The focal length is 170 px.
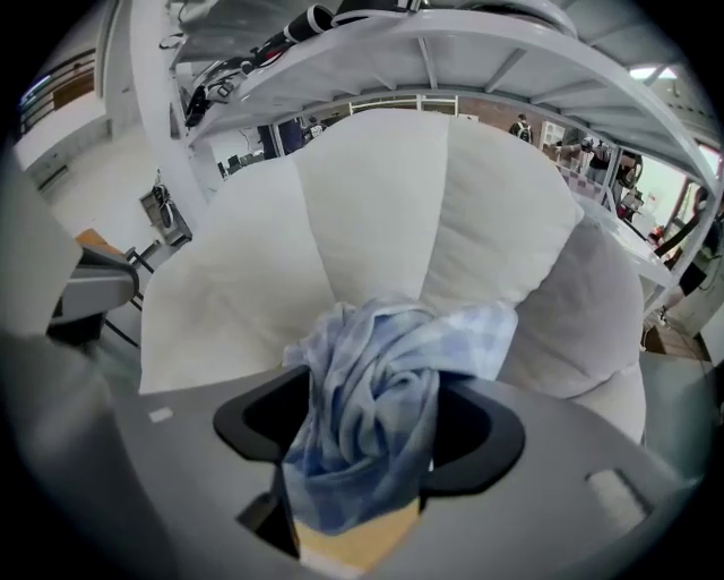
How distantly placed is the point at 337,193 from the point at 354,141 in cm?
8.2

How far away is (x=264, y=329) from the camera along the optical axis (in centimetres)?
24.4

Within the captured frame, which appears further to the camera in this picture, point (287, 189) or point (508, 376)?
point (287, 189)

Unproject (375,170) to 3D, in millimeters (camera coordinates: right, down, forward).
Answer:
(13, -153, 203)

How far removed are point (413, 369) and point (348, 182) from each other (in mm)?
233

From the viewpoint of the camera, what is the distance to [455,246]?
8.05 inches

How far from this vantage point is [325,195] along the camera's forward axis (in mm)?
228

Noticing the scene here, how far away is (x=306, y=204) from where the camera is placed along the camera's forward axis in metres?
0.241

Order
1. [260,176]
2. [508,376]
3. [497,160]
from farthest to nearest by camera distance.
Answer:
[260,176]
[508,376]
[497,160]

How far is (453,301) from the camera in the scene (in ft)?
0.765

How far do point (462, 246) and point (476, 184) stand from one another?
8.4cm

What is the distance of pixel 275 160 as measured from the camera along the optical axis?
23.0 centimetres

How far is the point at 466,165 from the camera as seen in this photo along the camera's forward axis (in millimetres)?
177

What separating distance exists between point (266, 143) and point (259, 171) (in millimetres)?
1508

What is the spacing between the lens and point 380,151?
0.643 feet

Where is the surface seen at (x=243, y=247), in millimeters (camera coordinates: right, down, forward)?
(-192, -61, 234)

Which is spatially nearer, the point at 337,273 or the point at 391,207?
the point at 391,207

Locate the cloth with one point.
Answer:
(379, 397)
